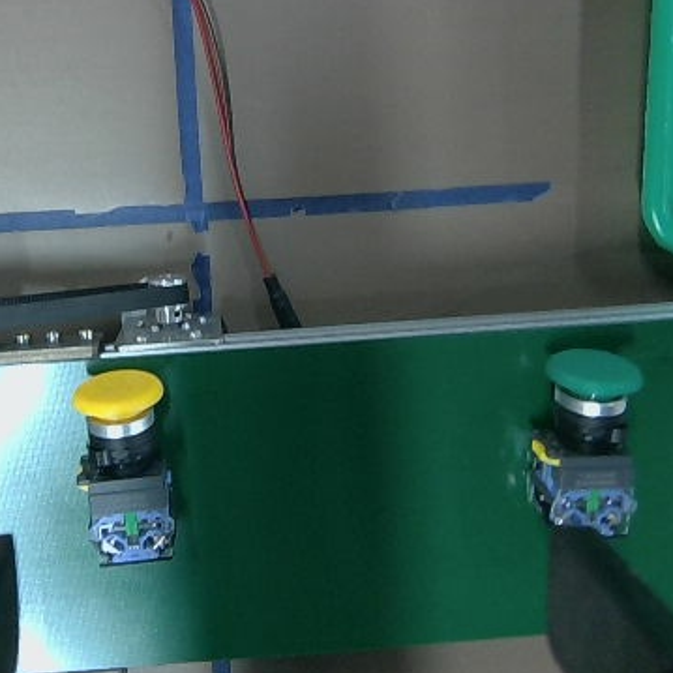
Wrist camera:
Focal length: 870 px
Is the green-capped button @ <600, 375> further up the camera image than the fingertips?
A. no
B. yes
B.
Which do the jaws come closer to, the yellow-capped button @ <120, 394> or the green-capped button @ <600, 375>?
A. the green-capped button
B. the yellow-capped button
B.
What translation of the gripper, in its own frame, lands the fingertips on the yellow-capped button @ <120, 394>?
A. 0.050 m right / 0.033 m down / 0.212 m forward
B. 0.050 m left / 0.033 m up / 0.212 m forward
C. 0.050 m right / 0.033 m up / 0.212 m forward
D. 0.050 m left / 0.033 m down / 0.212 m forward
D.
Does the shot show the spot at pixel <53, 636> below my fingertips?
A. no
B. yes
B.
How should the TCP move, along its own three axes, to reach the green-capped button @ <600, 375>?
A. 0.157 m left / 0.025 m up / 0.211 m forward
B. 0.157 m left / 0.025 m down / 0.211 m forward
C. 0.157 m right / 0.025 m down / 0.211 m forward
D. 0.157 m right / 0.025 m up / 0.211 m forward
C.
